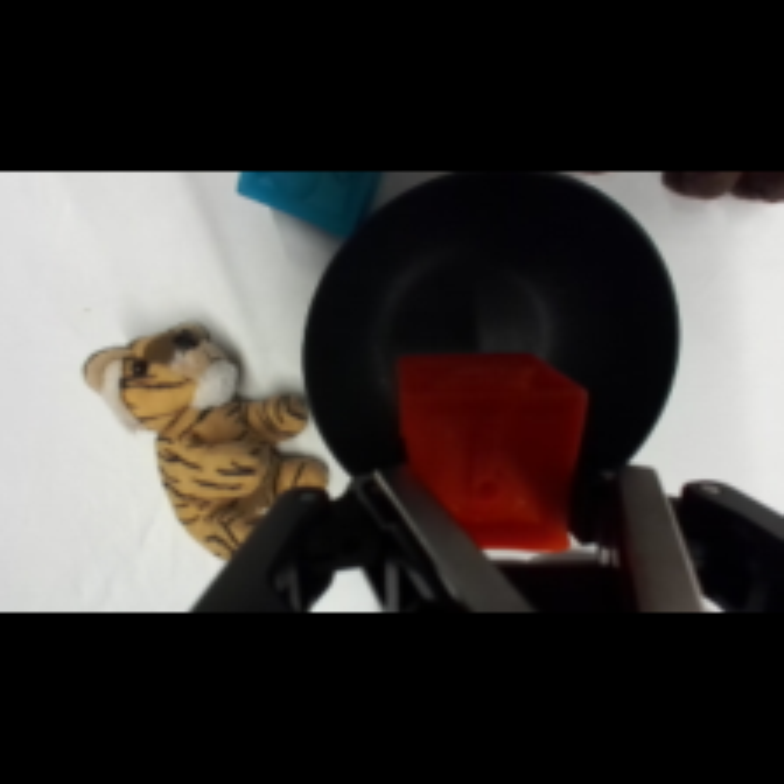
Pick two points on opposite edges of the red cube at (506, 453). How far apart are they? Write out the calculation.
Physical size ≈ 5.0 cm
Opposite edges: (407, 453), (575, 453)
Size in the image = 575 - 407 = 168 px
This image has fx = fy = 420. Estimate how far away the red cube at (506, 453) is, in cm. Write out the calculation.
Depth = focal length × physical size / size in the image = 420 × 5.0 / 168 = 12.5 cm
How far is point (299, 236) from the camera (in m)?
0.242
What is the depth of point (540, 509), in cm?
13.2
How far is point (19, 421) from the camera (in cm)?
28.3
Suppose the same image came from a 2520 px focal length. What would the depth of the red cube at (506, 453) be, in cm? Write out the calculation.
Depth = focal length × physical size / size in the image = 2520 × 5.0 / 168 = 75.0 cm
